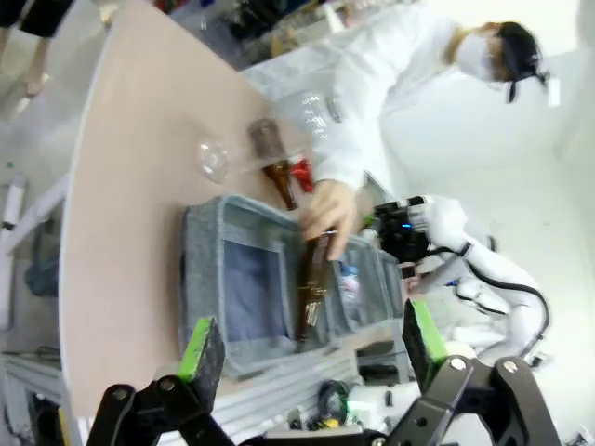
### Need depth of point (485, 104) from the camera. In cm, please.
286.8 centimeters

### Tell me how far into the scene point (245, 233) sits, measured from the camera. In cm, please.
55.0 centimeters

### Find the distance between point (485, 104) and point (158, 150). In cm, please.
340.3 centimeters

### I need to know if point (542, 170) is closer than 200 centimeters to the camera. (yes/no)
No

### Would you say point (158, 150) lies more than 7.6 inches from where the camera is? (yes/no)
Yes

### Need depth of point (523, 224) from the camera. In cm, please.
312.8 centimeters

